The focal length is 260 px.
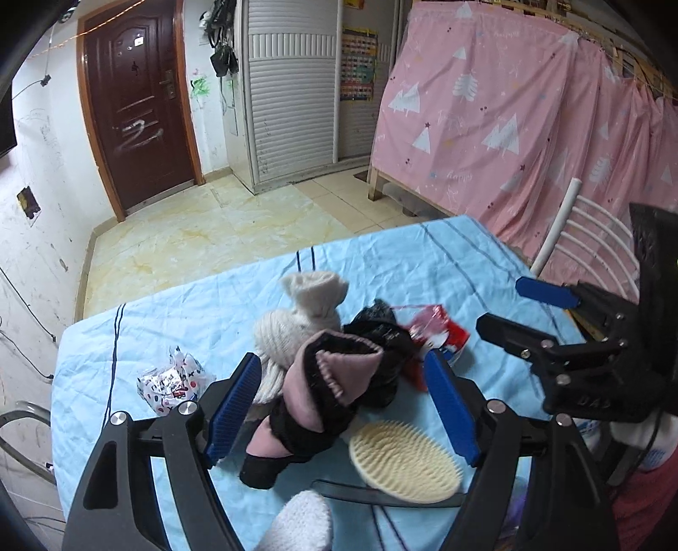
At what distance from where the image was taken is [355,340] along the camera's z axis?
0.139m

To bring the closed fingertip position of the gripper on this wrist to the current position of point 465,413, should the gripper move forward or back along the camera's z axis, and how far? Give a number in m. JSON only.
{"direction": "back", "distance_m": 0.058}

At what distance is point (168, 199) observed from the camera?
182.7 cm

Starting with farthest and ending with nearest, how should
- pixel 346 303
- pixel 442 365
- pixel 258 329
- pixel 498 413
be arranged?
pixel 346 303 > pixel 258 329 > pixel 442 365 > pixel 498 413

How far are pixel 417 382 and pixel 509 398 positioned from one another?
8.6 cm

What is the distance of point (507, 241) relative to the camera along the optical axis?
1.085 meters

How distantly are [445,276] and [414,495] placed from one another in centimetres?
21.2

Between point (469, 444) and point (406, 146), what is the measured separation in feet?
5.256

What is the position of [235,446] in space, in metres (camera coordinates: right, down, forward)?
(-0.071, 0.106, 0.143)

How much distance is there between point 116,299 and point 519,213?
2.233 m

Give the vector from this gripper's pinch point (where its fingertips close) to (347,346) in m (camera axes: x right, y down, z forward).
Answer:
(0.004, -0.005, 0.005)

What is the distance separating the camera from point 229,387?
85 millimetres

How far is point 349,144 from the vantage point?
6.771ft

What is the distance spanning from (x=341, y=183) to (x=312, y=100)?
0.721m

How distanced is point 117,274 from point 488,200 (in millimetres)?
2239

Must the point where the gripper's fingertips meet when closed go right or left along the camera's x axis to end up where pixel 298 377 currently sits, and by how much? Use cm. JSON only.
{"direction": "left", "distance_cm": 2.0}

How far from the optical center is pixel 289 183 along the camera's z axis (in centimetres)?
194.7

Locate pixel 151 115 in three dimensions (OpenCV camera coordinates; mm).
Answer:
(-1519, -1389, 1311)

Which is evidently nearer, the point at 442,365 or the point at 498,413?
the point at 498,413

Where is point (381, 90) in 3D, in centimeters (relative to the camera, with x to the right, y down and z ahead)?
(36.2, -176.6, 181.5)

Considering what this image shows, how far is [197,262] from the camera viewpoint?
1331 millimetres

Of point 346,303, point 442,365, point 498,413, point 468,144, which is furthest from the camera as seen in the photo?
point 468,144

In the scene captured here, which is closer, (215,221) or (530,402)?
(530,402)

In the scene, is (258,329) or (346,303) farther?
(346,303)

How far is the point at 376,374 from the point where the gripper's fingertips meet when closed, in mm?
39

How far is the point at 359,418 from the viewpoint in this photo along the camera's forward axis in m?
0.154

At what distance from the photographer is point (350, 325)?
0.560ft
